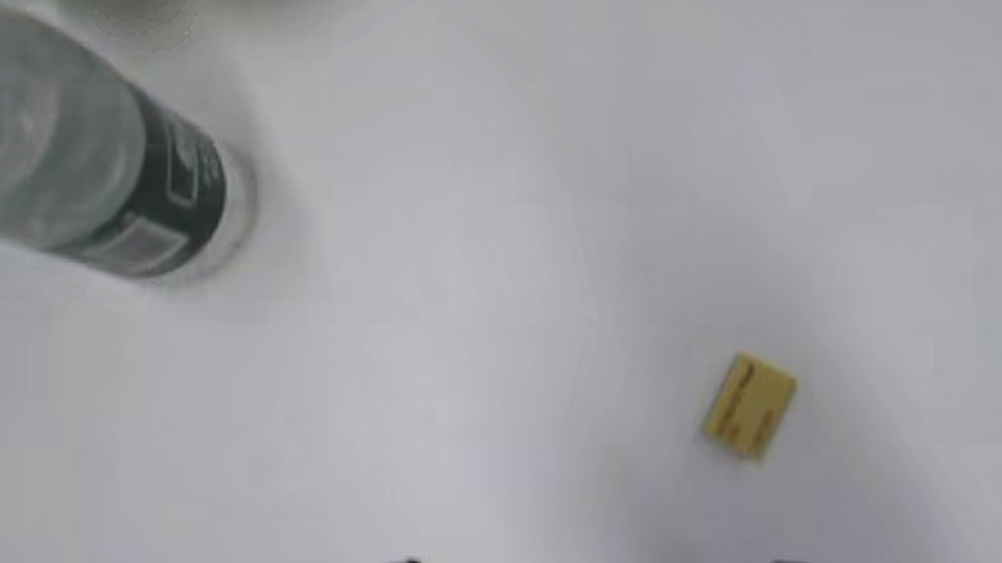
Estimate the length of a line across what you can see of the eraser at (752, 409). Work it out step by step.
Physical size ≈ 2.3 cm
Edges: (717, 392), (780, 423)
Size in pixels = √((780 - 717)² + (423 - 392)²) = 70 px
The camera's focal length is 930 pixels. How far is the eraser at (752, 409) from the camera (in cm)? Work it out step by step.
Depth = focal length × physical size / size in pixels = 930 × 2.3 / 70 = 30.6 cm
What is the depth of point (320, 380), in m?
0.323
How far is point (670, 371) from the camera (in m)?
0.321
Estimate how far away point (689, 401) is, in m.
0.320
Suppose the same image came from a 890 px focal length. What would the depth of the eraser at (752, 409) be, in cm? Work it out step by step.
Depth = focal length × physical size / size in pixels = 890 × 2.3 / 70 = 29.2 cm
